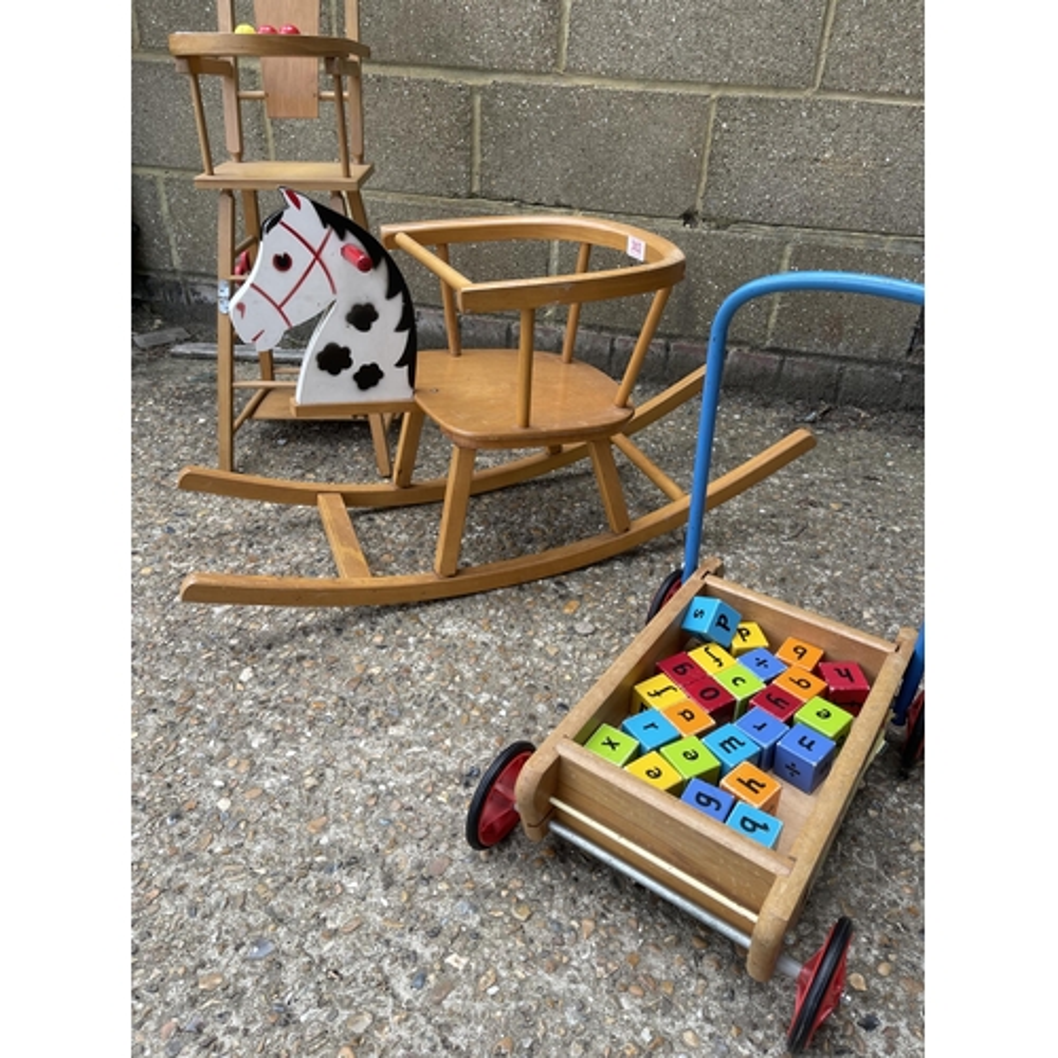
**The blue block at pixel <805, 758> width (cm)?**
Probably around 4.7 cm.

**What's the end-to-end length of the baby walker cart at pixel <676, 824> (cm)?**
49.2 cm end to end.

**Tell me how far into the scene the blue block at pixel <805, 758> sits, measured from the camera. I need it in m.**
Close to 0.986 m.

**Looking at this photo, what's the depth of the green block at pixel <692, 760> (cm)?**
Looks like 98.3 cm.

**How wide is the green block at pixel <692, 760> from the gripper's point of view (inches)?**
Roughly 1.3 in.

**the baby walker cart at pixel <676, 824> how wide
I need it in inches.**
Around 10.7 in, I'd say.

